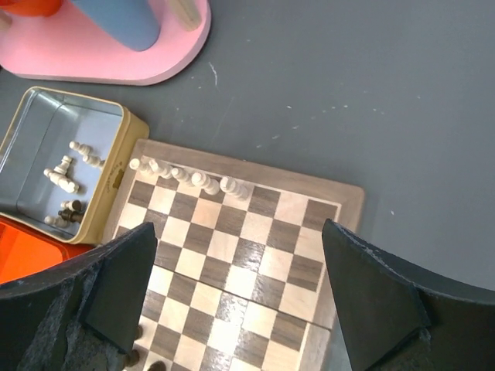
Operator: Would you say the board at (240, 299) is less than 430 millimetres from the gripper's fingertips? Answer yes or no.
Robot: yes
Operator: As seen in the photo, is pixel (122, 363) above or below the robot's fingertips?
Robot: below
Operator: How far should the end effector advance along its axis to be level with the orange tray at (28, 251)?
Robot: roughly 0.128 metres
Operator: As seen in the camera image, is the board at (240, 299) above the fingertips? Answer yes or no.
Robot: no
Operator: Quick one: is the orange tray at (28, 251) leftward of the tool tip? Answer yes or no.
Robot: yes
